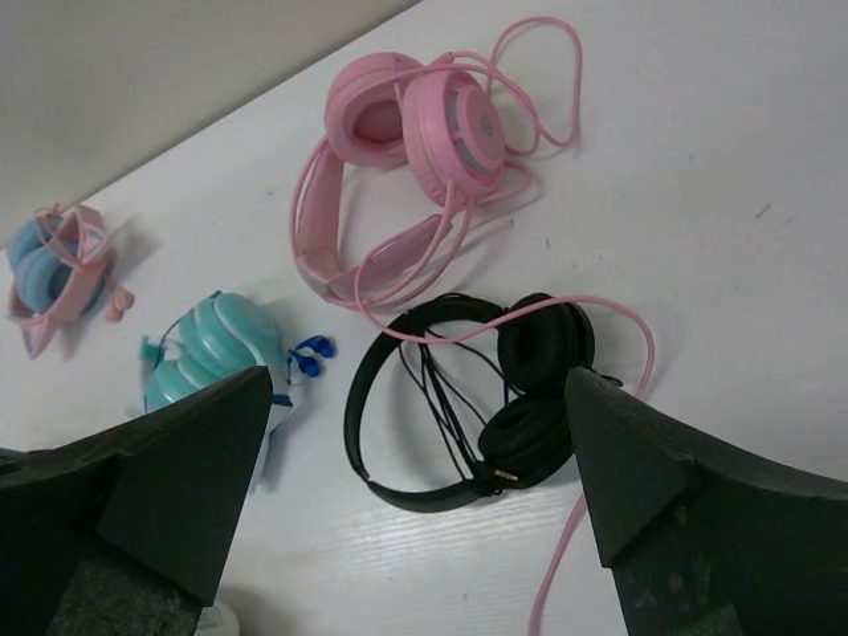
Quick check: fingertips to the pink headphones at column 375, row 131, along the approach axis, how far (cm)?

32.5 cm.

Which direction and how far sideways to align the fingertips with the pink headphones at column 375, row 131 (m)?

0.048 m to the left.

